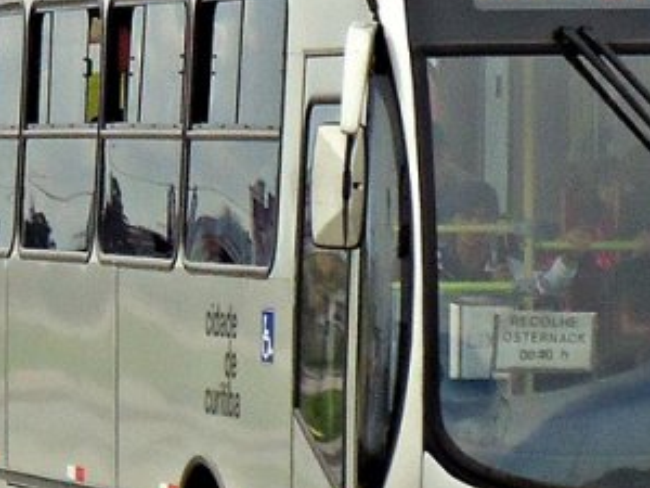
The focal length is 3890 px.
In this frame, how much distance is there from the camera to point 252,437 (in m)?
12.1

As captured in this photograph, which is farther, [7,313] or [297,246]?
[7,313]

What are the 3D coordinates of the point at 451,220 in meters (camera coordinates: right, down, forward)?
(0.36, -0.07, 11.01)

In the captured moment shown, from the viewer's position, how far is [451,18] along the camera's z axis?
36.6 feet

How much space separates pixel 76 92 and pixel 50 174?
40 cm

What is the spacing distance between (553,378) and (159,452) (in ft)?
7.92

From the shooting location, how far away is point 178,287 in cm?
1293

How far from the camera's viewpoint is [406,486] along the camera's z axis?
10.9 m

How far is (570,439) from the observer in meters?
10.9

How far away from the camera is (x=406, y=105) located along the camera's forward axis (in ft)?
36.2

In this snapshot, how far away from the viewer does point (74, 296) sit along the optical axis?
46.2 ft

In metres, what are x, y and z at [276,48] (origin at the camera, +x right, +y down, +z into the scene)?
(-0.15, -0.61, 12.27)

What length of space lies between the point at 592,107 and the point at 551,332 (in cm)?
66

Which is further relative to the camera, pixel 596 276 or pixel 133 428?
pixel 133 428

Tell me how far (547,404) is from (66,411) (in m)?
3.56

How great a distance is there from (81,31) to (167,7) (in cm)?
98

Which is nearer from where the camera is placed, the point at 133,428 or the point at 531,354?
the point at 531,354

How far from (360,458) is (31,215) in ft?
12.7

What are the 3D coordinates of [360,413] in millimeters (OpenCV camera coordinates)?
(102, 482, 11088)

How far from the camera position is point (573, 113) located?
1108cm

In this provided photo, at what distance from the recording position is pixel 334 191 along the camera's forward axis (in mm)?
11007
